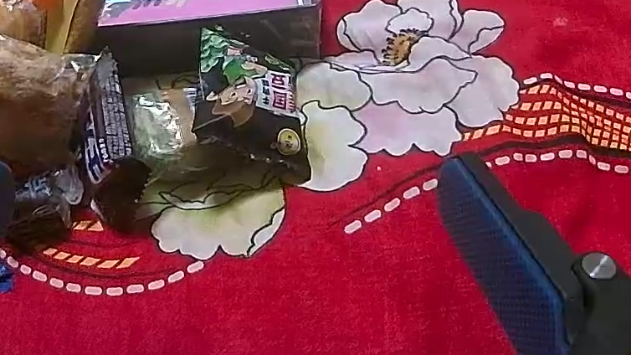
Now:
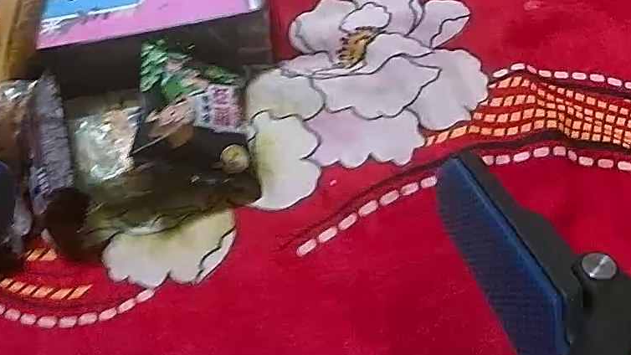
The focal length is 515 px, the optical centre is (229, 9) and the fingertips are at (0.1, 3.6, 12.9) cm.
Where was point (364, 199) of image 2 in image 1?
[407, 185]
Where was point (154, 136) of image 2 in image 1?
[216, 113]
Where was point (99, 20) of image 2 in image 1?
[150, 6]
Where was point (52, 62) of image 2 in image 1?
[110, 40]
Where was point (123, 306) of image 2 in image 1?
[172, 277]
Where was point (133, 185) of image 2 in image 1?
[188, 161]
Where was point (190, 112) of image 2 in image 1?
[251, 94]
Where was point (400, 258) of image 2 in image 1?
[438, 241]
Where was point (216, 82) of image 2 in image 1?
[274, 69]
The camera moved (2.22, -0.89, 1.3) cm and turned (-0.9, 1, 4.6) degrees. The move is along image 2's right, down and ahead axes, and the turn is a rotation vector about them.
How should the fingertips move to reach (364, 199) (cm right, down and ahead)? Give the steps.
Same point in image 1: (407, 185)
Lens distortion: too large to triangulate
Estimated depth ≈ 17.4 cm
Right of the camera ≈ 4.9 cm
Down from the camera ≈ 6.9 cm
From the fingertips = (right, down, depth) − fingertips = (4.9, 6.9, 17.4) − (0.1, 3.6, 12.9) = (4.8, 3.3, 4.5) cm
Is that point where the fingertips would close? no
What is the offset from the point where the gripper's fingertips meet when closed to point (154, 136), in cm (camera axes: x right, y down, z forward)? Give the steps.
Same point in image 1: (216, 113)
Lens distortion: small
Corrected for the turn = (216, 113) rotated by (0.9, -1, -4.6) degrees = (215, 106)
Disparity in x = 215 − 154 = 61 px
Pixels from centre = 215 − 229 = -14 px
Depth = (focal length × move right − pixels from centre × move ahead) ÷ disparity = (515 × 2.22 − (-14) × 1.3) ÷ 61 = (1143.3 − (-18.2)) ÷ 61 = 1161.5 ÷ 61 = 19.0 cm
Right of the camera ≈ -2.9 cm
Down from the camera ≈ 4.8 cm
From the fingertips = (right, down, depth) − fingertips = (-2.9, 4.8, 19.0) − (0.1, 3.6, 12.9) = (-3.0, 1.2, 6.1) cm
Is that point where the fingertips would close? no
